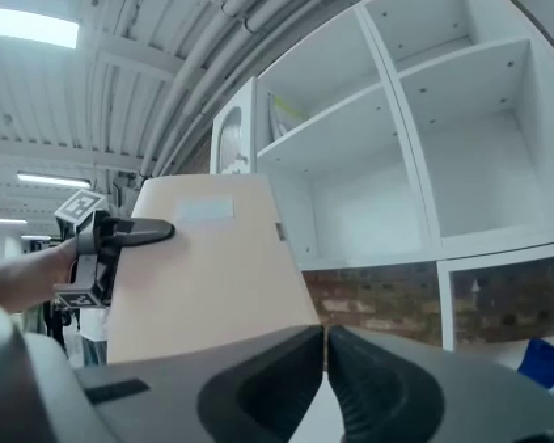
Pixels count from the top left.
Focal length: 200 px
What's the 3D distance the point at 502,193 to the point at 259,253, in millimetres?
A string stretched from the point at 502,193 to the point at 259,253 would measure 544 millimetres.

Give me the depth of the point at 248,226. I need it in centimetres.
The point at 248,226 appears at a camera distance of 30.8 centimetres.

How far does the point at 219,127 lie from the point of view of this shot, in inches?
The distance from the camera to the point at 219,127 is 30.7 inches.

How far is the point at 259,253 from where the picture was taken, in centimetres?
The point at 259,253 appears at a camera distance of 27.9 centimetres.

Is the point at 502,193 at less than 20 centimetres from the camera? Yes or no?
No.

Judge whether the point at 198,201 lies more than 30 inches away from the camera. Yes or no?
No.

